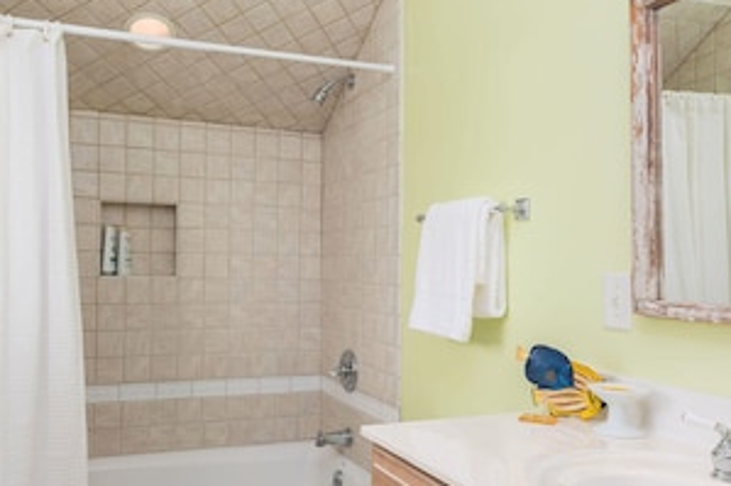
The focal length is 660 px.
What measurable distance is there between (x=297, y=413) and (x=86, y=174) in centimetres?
146

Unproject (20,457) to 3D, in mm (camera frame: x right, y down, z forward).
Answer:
(-1007, 631, 1898)

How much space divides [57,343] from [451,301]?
1.19 meters

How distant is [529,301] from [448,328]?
0.83 feet

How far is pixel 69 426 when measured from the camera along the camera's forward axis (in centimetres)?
199

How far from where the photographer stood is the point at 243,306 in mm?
3132

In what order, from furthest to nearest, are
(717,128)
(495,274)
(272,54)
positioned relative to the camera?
(272,54) > (495,274) > (717,128)

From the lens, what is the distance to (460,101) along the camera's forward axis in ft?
6.82

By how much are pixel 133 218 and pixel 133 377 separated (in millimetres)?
722

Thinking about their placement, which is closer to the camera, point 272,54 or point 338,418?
point 272,54

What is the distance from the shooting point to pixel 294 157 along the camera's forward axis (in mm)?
3253

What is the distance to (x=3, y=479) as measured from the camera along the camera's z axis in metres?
1.86

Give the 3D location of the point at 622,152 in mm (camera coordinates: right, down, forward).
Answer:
(552, -192, 1437)

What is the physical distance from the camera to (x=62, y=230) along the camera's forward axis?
6.64 ft

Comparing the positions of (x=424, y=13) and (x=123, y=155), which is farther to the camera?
(x=123, y=155)

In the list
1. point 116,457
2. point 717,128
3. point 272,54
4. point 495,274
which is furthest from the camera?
point 116,457

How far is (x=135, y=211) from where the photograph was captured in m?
3.04

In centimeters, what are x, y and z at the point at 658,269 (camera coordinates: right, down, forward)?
(59, 6, 133)

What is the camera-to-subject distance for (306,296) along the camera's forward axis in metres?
3.23

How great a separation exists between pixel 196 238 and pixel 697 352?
2.31 metres

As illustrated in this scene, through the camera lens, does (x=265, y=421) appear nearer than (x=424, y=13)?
No

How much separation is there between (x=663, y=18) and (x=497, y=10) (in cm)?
61

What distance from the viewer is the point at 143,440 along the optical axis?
9.51 ft
